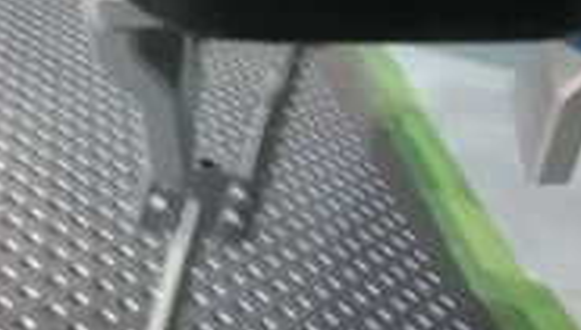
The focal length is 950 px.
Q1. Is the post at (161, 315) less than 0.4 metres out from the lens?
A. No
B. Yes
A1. B

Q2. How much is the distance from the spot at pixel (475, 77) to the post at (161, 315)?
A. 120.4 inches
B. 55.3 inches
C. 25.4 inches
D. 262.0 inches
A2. C

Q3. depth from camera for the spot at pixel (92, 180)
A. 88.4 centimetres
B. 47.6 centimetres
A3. B

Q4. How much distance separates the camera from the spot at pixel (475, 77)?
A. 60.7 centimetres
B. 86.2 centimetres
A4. B

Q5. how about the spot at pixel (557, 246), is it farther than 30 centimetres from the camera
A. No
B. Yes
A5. B

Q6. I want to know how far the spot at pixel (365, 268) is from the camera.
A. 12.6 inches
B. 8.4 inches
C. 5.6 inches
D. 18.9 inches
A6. D

